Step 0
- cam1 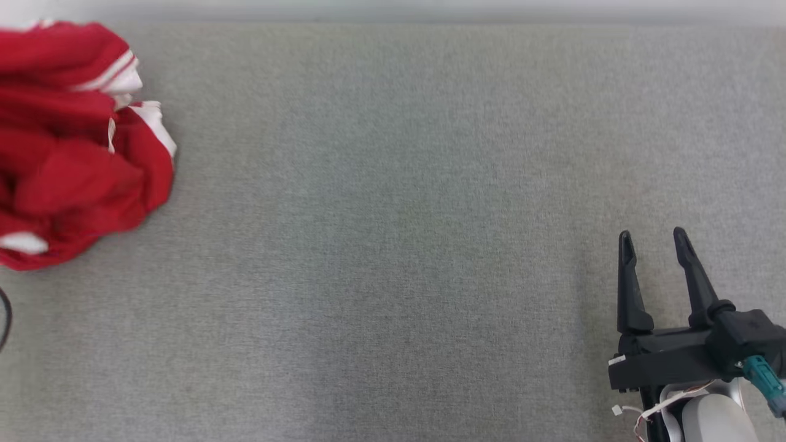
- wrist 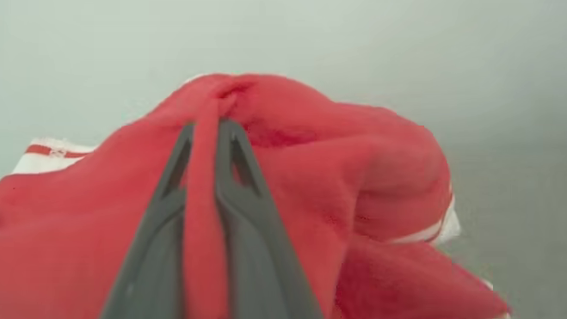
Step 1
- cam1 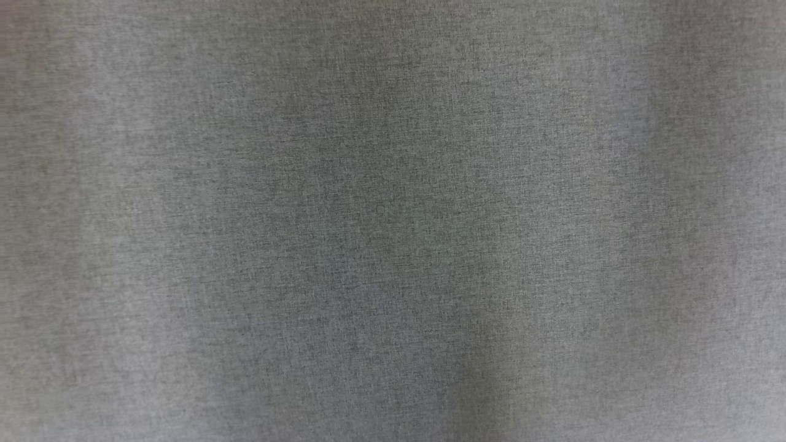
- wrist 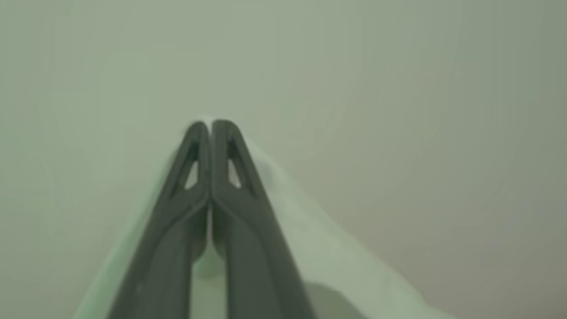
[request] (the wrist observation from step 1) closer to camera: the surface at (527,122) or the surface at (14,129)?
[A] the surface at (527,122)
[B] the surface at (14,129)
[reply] B
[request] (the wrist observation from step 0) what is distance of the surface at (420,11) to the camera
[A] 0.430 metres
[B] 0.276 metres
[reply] A
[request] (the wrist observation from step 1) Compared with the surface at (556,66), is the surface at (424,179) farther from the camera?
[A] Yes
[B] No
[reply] B
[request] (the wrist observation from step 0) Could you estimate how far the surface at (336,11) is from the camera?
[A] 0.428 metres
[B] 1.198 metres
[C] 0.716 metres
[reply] A
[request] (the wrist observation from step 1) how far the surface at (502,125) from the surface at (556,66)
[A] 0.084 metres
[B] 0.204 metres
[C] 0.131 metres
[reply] A
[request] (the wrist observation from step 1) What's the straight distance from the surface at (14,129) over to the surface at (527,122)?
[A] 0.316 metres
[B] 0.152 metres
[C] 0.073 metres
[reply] A
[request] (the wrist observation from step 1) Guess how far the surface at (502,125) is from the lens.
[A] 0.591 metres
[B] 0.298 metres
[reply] B
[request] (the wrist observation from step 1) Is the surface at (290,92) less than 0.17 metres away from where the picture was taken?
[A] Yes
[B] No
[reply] B
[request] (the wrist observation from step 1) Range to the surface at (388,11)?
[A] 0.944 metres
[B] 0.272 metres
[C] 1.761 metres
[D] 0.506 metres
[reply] B
